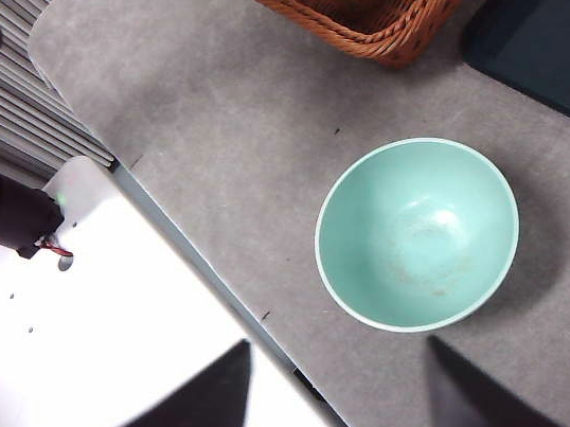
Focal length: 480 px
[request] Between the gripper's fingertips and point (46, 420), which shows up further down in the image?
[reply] Point (46, 420).
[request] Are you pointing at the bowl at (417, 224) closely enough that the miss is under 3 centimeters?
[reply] No.
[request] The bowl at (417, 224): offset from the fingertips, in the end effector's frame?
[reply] Right: 5.7 centimeters, down: 3.9 centimeters and forward: 21.0 centimeters.
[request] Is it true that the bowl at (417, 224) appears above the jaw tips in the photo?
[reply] Yes.
